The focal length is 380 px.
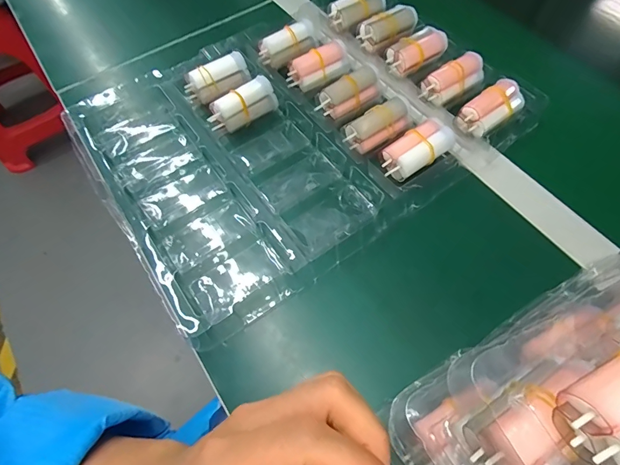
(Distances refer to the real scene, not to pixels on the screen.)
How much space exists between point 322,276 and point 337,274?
1.3 cm

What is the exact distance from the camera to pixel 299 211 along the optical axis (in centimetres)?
34.4

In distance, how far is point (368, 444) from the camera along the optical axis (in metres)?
0.158

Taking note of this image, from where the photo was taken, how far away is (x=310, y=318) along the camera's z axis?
31.1 cm

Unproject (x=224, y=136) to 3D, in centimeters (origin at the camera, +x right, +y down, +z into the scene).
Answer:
(-8.3, -9.3, 37.1)

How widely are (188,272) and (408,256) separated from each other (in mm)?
189

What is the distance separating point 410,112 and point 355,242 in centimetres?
14.2

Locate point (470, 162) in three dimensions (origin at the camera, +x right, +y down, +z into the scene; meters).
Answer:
(0.151, -0.066, 0.358)

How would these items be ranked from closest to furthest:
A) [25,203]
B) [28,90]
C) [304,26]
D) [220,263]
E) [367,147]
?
[220,263]
[367,147]
[304,26]
[28,90]
[25,203]

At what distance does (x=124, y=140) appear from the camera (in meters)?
0.369

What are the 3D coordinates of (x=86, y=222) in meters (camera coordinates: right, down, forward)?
(-0.601, -0.028, 1.025)

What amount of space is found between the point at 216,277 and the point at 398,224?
16.3 centimetres

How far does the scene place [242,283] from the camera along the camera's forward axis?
31.0 centimetres

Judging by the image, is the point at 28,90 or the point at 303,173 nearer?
the point at 303,173

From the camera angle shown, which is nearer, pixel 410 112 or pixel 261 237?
pixel 261 237

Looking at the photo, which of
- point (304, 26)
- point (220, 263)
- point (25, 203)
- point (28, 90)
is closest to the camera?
point (220, 263)

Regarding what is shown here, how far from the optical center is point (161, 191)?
355 millimetres

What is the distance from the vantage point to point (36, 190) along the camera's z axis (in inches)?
40.24

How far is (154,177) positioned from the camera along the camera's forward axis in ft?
1.172

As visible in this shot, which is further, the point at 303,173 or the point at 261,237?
the point at 303,173

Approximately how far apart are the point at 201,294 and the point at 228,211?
0.079 metres

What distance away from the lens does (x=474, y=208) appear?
1.143ft

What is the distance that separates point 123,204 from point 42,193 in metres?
0.889
